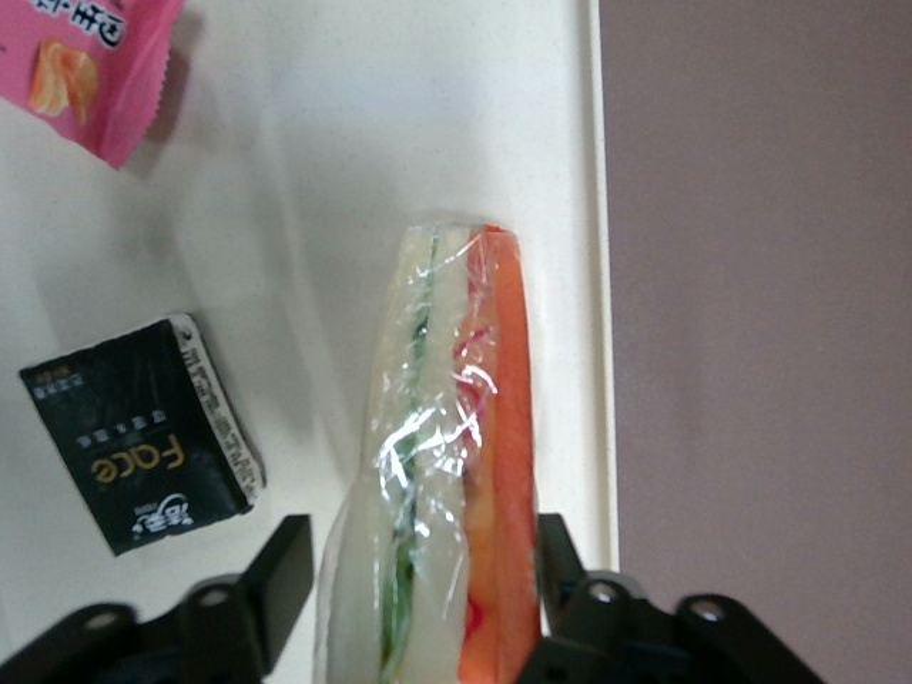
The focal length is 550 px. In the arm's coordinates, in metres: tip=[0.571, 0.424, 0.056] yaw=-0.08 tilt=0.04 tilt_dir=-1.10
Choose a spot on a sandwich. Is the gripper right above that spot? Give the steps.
Sandwich: at (442, 472)
Spot straight below the gripper: (427, 531)
Error right in the picture ≈ 0.005 m
Error up in the picture ≈ 0.022 m
Picture right, in the arm's axes = (cos(yaw), sin(yaw)) = (cos(-0.08), sin(-0.08)) = (0.997, -0.080)
Picture up, in the arm's axes = (-sin(yaw), cos(yaw)) = (0.080, 0.997)
Move = error right * picture right + error up * picture up = 0.005 * (0.997, -0.080) + 0.022 * (0.080, 0.997) = (0.007, 0.022) m
Target = tip + move = (0.571, 0.424) + (0.007, 0.022) = (0.578, 0.446) m
Length of the move = sqrt(0.007^2 + 0.022^2) = 0.023 m
Lined up (within 0.02 m)? 0.023 >= 0.02, so no
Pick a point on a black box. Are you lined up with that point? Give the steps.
Black box: at (143, 453)
Spot straight below the gripper: (427, 531)
Error right in the picture ≈ -0.096 m
Error up in the picture ≈ 0.012 m
Picture right, in the arm's axes = (cos(yaw), sin(yaw)) = (cos(-0.08), sin(-0.08)) = (0.997, -0.080)
Picture up, in the arm's axes = (-sin(yaw), cos(yaw)) = (0.080, 0.997)
Move = error right * picture right + error up * picture up = -0.096 * (0.997, -0.080) + 0.012 * (0.080, 0.997) = (-0.095, 0.020) m
Target = tip + move = (0.571, 0.424) + (-0.095, 0.020) = (0.476, 0.444) m
Length of the move = sqrt((-0.095)^2 + 0.020^2) = 0.097 m
Lined up (within 0.02 m)? 0.097 >= 0.02, so no
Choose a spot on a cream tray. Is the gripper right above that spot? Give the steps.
Cream tray: at (327, 214)
Spot straight below the gripper: (427, 531)
Error right in the picture ≈ -0.036 m
Error up in the picture ≈ 0.091 m
Picture right, in the arm's axes = (cos(yaw), sin(yaw)) = (cos(-0.08), sin(-0.08)) = (0.997, -0.080)
Picture up, in the arm's axes = (-sin(yaw), cos(yaw)) = (0.080, 0.997)
Move = error right * picture right + error up * picture up = -0.036 * (0.997, -0.080) + 0.091 * (0.080, 0.997) = (-0.029, 0.094) m
Target = tip + move = (0.571, 0.424) + (-0.029, 0.094) = (0.542, 0.518) m
Length of the move = sqrt((-0.029)^2 + 0.094^2) = 0.098 m
Lined up (within 0.02 m)? 0.098 >= 0.02, so no
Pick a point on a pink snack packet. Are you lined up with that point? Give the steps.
Pink snack packet: at (101, 56)
Spot straight below the gripper: (427, 531)
Error right in the picture ≈ -0.092 m
Error up in the picture ≈ 0.135 m
Picture right, in the arm's axes = (cos(yaw), sin(yaw)) = (cos(-0.08), sin(-0.08)) = (0.997, -0.080)
Picture up, in the arm's axes = (-sin(yaw), cos(yaw)) = (0.080, 0.997)
Move = error right * picture right + error up * picture up = -0.092 * (0.997, -0.080) + 0.135 * (0.080, 0.997) = (-0.081, 0.142) m
Target = tip + move = (0.571, 0.424) + (-0.081, 0.142) = (0.490, 0.566) m
Length of the move = sqrt((-0.081)^2 + 0.142^2) = 0.163 m
Lined up (within 0.02 m)? 0.163 >= 0.02, so no
